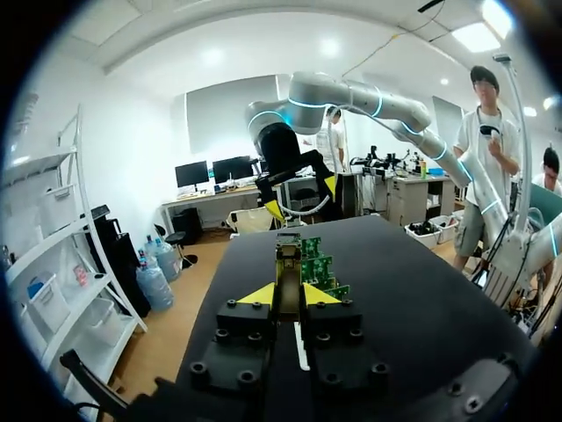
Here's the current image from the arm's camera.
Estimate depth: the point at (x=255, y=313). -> Maybe 0.073 m.
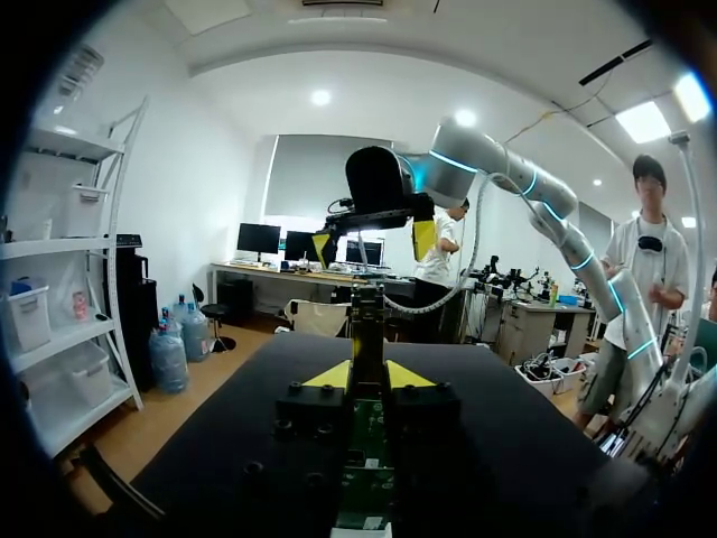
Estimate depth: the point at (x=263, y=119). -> Maybe 2.341 m.
